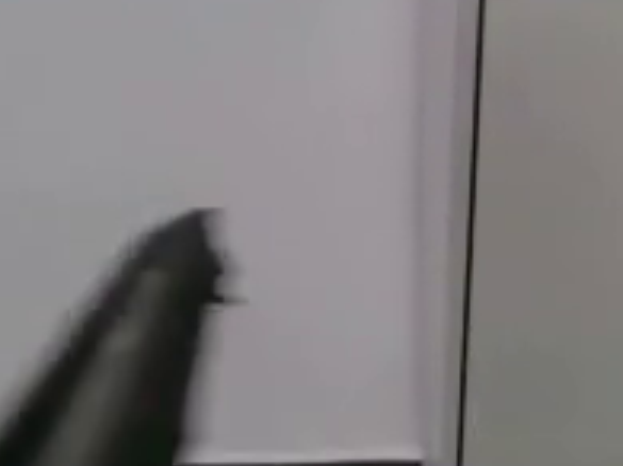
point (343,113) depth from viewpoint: 67 centimeters.
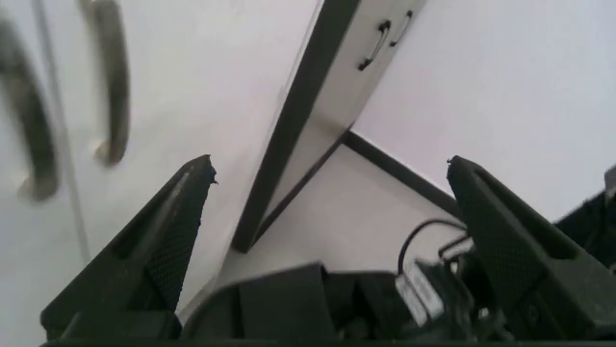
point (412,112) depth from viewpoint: 115 centimeters.
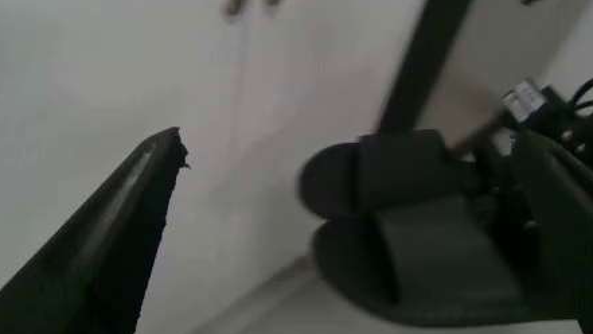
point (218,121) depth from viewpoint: 31 centimeters.
